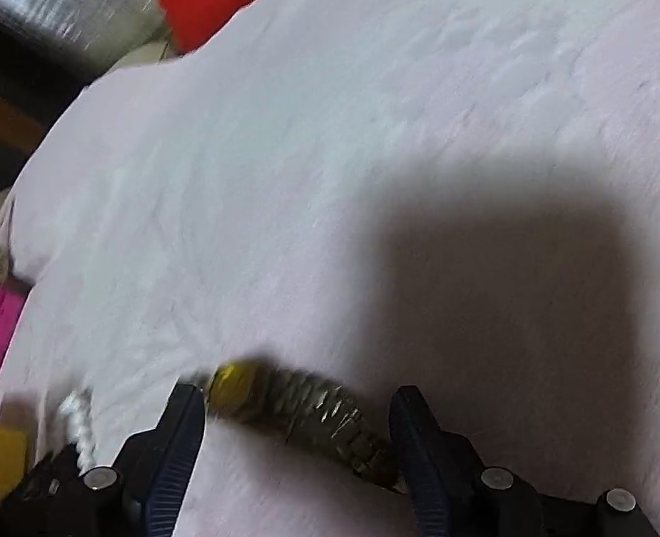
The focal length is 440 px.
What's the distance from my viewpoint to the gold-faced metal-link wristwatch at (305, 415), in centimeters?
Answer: 13.3 centimeters
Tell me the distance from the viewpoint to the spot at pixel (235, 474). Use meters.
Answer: 0.143 meters
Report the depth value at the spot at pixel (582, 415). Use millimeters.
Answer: 89 millimeters
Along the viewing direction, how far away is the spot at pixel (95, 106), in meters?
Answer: 0.514 meters
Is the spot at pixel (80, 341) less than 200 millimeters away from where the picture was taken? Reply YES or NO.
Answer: NO
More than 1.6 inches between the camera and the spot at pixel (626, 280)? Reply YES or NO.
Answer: YES
